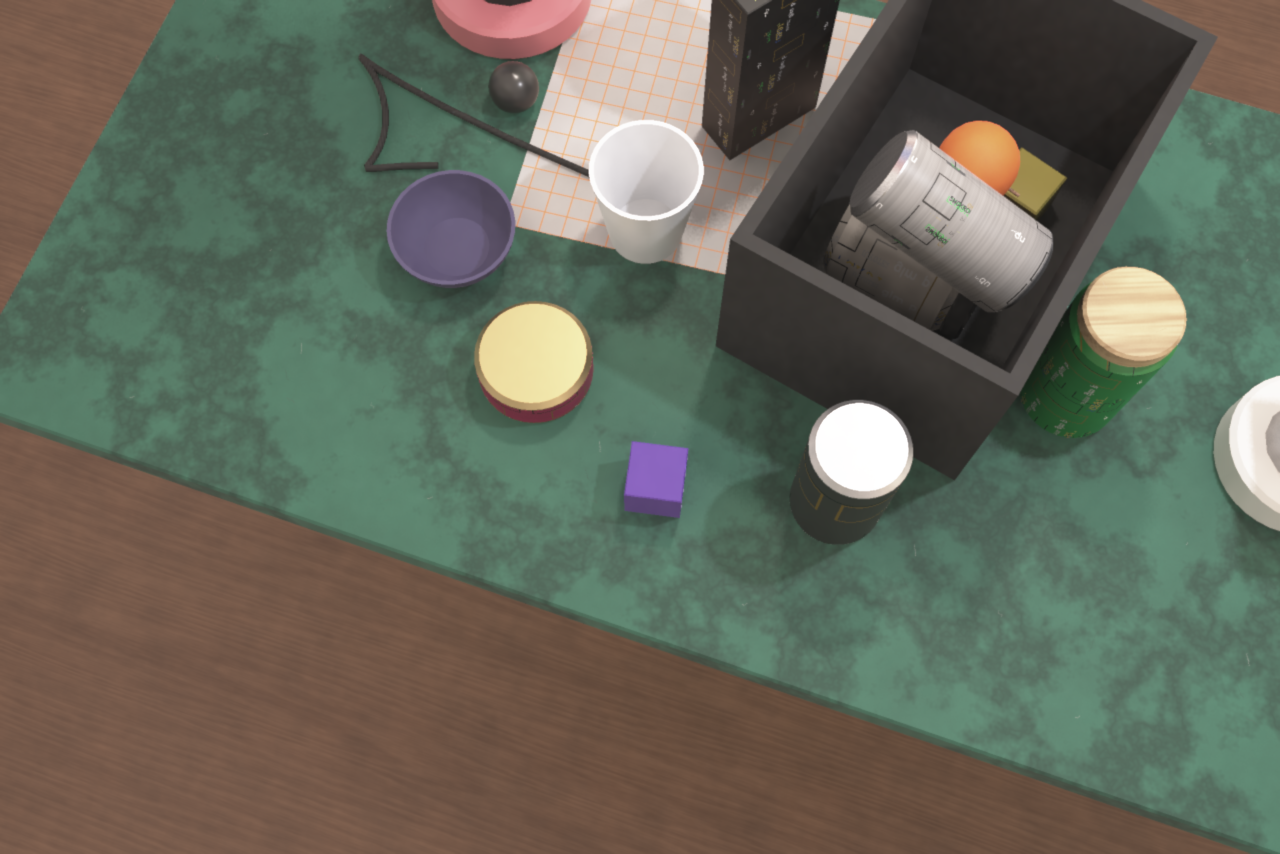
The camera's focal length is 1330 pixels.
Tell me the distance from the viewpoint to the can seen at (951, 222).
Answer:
33.0 inches
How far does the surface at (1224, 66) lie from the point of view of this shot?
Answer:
77.3 inches
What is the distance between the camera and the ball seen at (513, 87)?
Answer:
40.4 inches
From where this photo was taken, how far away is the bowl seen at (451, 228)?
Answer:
40.2 inches
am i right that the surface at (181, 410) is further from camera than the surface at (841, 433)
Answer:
yes
